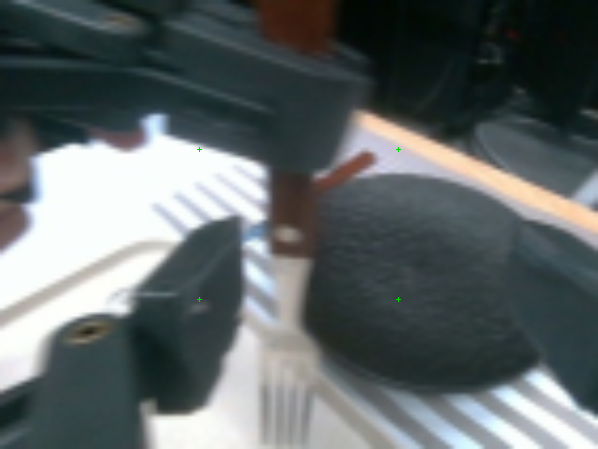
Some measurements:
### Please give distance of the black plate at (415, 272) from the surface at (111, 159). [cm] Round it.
34 centimeters

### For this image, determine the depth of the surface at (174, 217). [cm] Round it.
37 centimeters

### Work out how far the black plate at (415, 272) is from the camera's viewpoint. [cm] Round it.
30 centimeters

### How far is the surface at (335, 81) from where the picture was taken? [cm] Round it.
8 centimeters

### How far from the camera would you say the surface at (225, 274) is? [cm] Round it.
8 centimeters

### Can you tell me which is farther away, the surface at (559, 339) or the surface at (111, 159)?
the surface at (111, 159)

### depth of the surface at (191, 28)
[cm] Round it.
8 centimeters

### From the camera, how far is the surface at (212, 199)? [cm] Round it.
39 centimeters

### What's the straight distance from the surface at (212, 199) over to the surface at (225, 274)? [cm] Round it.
32 centimeters

